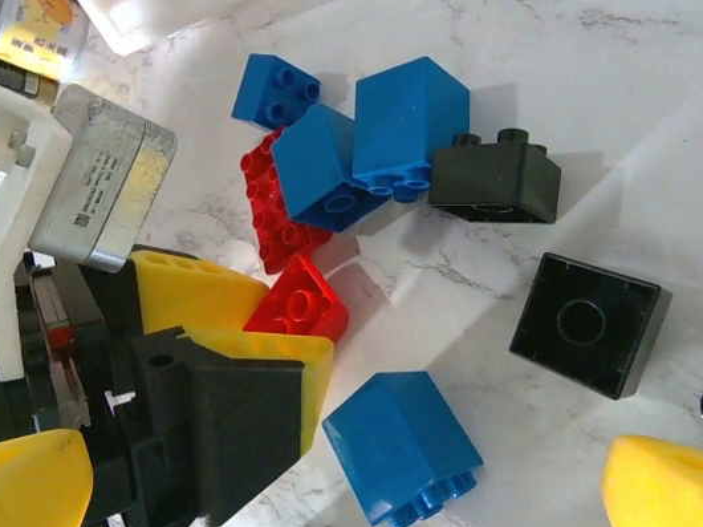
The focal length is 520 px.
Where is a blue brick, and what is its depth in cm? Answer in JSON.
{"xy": [406, 454], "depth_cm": 16.2}
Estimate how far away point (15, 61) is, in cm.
45.9
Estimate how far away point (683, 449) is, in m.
0.08
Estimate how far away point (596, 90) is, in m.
0.17
